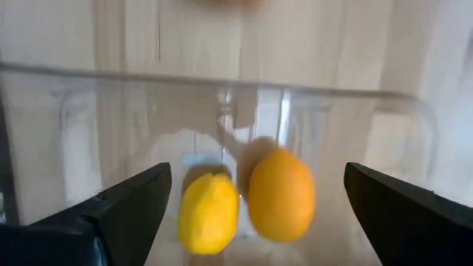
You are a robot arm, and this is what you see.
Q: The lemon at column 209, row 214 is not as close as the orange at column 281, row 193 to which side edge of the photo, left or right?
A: right
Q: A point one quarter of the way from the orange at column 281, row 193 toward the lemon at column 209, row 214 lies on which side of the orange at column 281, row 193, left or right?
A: left
